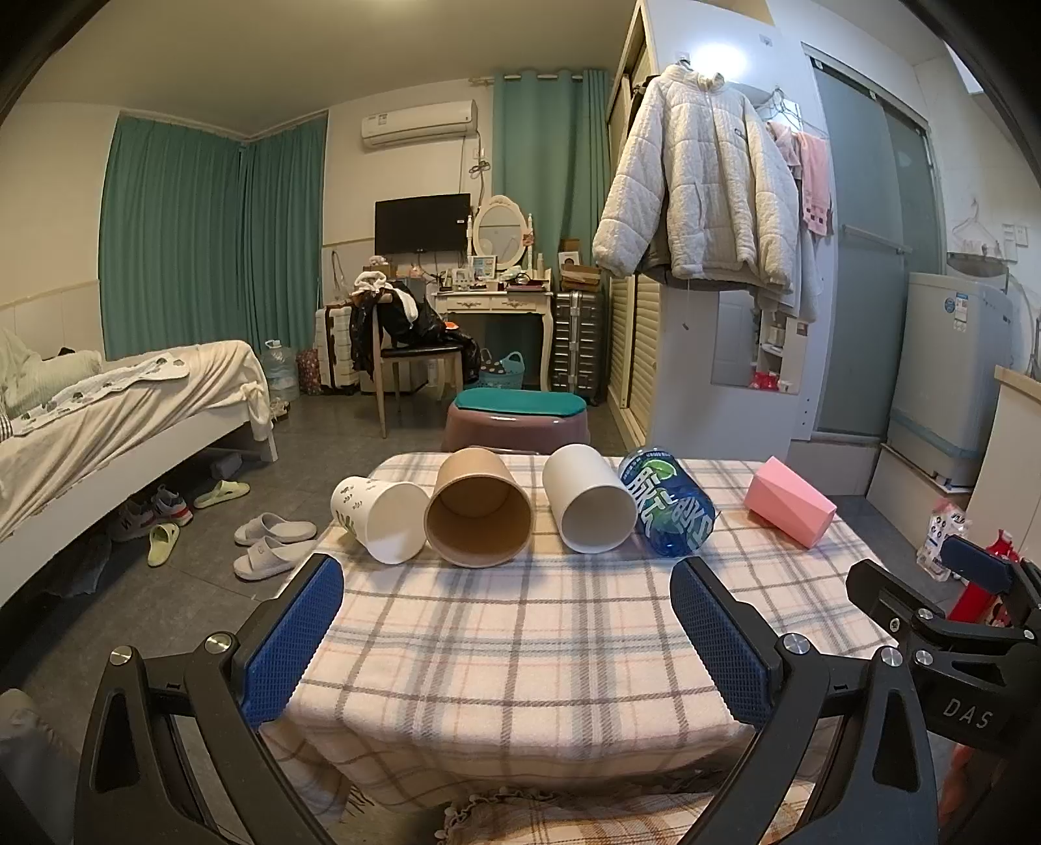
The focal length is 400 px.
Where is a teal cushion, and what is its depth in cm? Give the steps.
Location: (520, 403)
Edge pixels: (455, 398), (585, 406)
Apparent size = √((585 − 455)² + (406 − 398)²) = 130 px
Real size ≈ 30.8 cm
Depth = focal length × real size ÷ apparent size = 400 × 30.8 ÷ 130 = 94.8 cm
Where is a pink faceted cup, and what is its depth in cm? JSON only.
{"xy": [790, 500], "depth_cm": 32.9}
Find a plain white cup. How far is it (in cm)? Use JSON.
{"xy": [589, 497], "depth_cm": 33.0}
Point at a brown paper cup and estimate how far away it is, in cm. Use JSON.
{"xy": [478, 507], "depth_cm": 38.3}
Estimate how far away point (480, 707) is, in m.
0.200
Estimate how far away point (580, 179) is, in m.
2.320
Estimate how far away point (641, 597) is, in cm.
28.9
